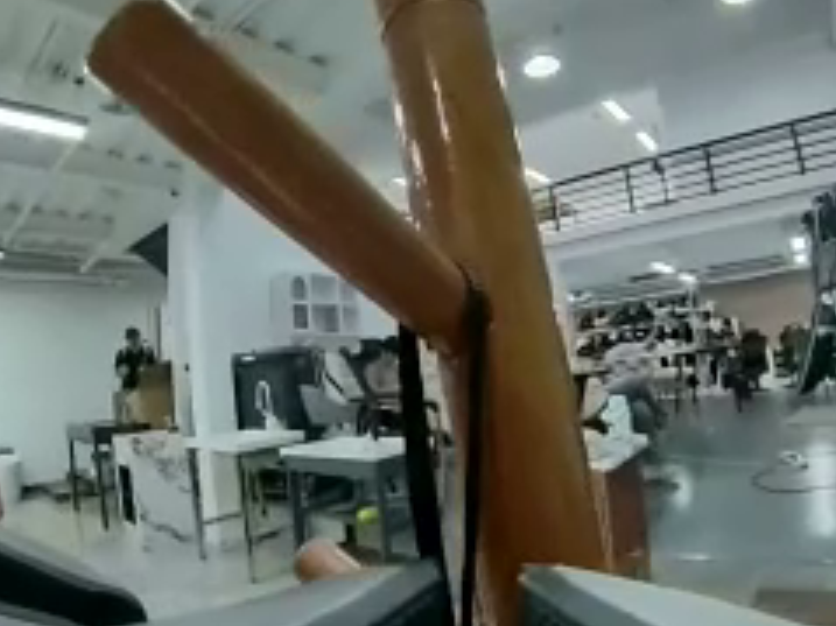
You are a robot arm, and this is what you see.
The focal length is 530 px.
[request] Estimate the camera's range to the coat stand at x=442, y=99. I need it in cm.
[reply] 12.9 cm.
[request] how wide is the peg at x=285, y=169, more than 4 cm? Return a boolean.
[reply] False
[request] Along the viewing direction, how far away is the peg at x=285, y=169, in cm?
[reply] 8.4 cm.
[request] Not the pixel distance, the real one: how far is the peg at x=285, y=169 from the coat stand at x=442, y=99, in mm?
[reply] 59 mm.
